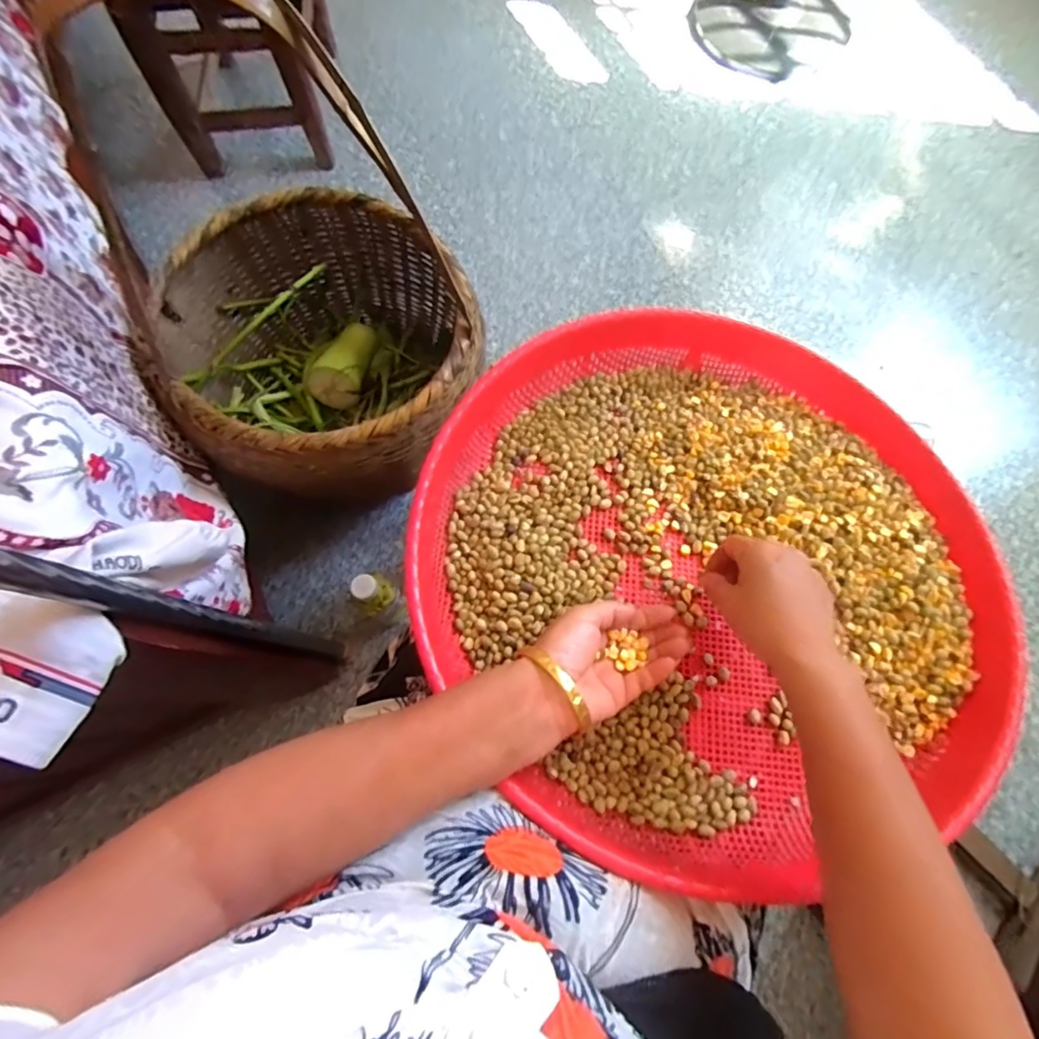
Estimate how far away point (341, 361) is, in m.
0.776
